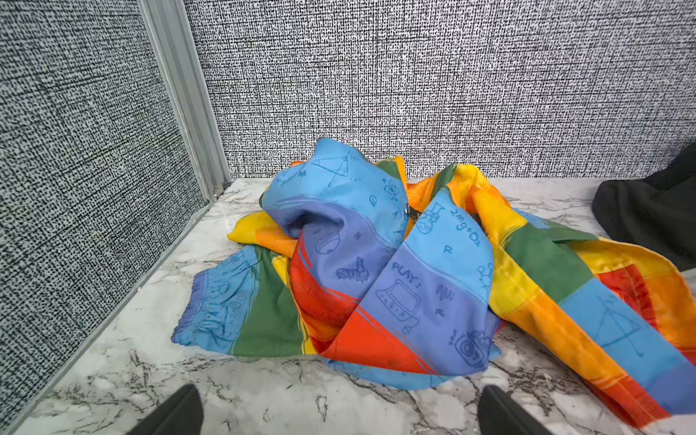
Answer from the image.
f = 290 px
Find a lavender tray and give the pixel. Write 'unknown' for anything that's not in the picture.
unknown

Let me check the distance from pixel (x=640, y=33) to pixel (x=267, y=125). [m] Just the number.
0.537

distance pixel (x=497, y=381) and pixel (x=157, y=324)
[m] Just the number.
0.274

What depth would a depth sensor at the camera report for the cloth near (x=406, y=283), in m? Just the number. Write 'unknown' for anything that's not in the picture.
0.186

